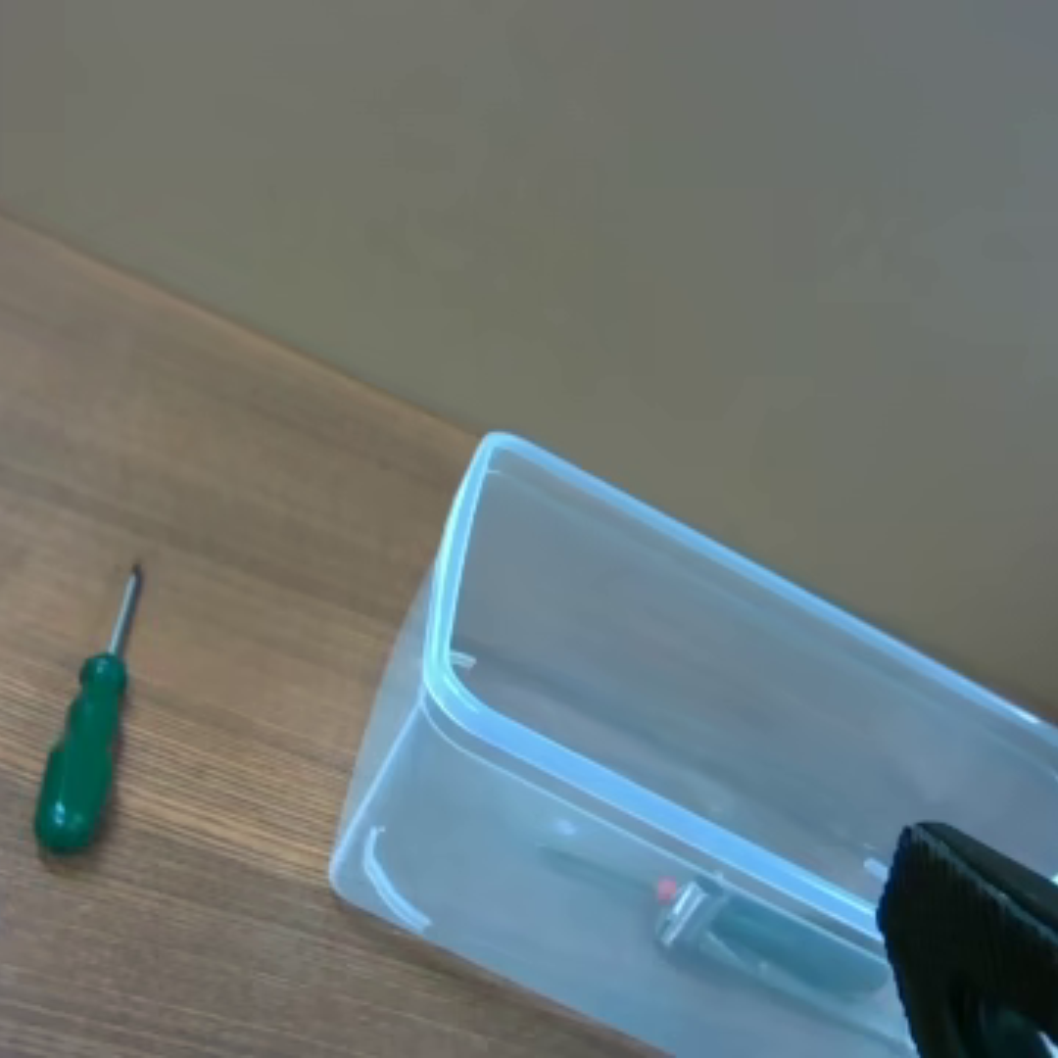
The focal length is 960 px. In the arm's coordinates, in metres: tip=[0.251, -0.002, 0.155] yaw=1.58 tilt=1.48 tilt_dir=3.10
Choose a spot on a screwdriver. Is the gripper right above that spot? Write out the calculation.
Screwdriver: pixel (77, 777)
Where the gripper would land: below the picture
Error right in the picture ≈ -0.036 m
Error up in the picture ≈ 0.129 m
Picture right, in the arm's axes = (cos(yaw), sin(yaw)) = (cos(1.58), sin(1.58)) = (-0.009, 1.000)
Picture up, in the arm's axes = (-sin(yaw), cos(yaw)) = (-1.000, -0.009)
Move = error right × picture right + error up × picture up = -0.036 × (-0.009, 1.000) + 0.129 × (-1.000, -0.009) = (-0.129, -0.037) m
New position = tip + move = (0.251, -0.002) + (-0.129, -0.037) = (0.122, -0.039) m
Distance to move = √((-0.129)² + (-0.037)²) = 0.134 m
Lined up (within 0.02 m)? 0.134 ≥ 0.02, so no
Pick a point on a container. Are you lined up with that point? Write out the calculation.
Container: pixel (659, 753)
Where the gripper would land: below the picture
Error right in the picture ≈ 0.197 m
Error up in the picture ≈ 0.254 m
Picture right, in the arm's axes = (cos(yaw), sin(yaw)) = (cos(1.58), sin(1.58)) = (-0.009, 1.000)
Picture up, in the arm's axes = (-sin(yaw), cos(yaw)) = (-1.000, -0.009)
Move = error right × picture right + error up × picture up = 0.197 × (-0.009, 1.000) + 0.254 × (-1.000, -0.009) = (-0.256, 0.195) m
New position = tip + move = (0.251, -0.002) + (-0.256, 0.195) = (-0.005, 0.193) m
Distance to move = √((-0.256)² + 0.195²) = 0.322 m
Lined up (within 0.02 m)? 0.322 ≥ 0.02, so no
